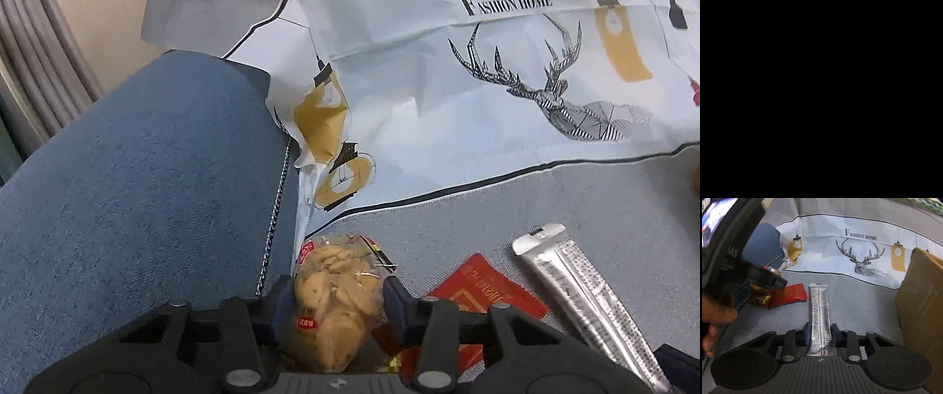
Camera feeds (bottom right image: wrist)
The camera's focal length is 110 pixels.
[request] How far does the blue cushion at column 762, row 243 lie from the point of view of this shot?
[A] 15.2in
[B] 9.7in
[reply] B
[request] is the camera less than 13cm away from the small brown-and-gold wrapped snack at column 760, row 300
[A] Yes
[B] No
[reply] B
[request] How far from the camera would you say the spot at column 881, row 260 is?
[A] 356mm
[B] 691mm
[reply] A
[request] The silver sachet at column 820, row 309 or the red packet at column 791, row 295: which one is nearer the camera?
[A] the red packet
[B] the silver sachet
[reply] B
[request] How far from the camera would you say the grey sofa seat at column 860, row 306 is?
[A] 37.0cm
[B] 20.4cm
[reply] B
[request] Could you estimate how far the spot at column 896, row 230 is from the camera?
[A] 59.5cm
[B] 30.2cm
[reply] B
